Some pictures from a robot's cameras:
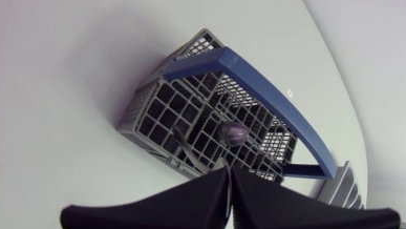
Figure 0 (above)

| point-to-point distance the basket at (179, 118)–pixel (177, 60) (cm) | 5.9 |
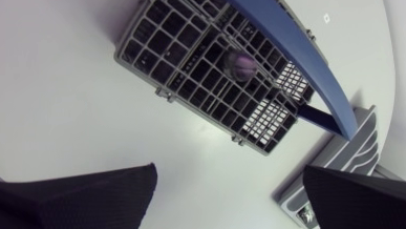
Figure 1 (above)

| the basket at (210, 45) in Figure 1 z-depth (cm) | 20.5 |
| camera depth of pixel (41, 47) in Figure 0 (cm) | 26.9 |
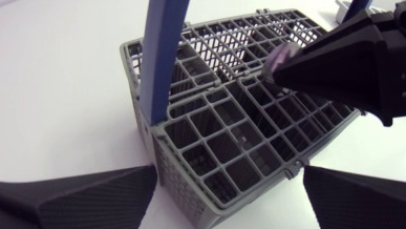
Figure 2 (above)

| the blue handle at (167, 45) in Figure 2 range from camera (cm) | 9.7 |
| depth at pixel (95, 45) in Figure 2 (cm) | 34.7 |
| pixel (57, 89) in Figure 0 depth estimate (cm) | 28.3 |
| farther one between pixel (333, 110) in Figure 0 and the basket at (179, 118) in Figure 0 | pixel (333, 110) in Figure 0 |
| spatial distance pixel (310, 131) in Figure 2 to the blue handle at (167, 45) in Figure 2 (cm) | 11.6 |
